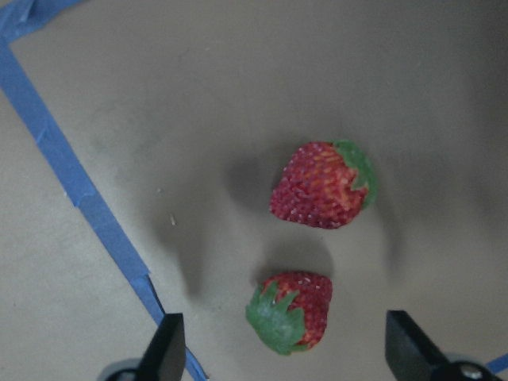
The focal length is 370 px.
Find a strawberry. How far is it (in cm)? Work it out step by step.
Location: (329, 182)
Opposite edges: (279, 184), (376, 184)
Apparent size = 376 − 279 = 97 px
True size ≈ 3.5 cm
Distance from the camera = focal length × true size ÷ apparent size = 370 × 3.5 ÷ 97 = 13.4 cm
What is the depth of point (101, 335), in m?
0.16
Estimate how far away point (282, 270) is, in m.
0.16
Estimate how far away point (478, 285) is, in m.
0.18
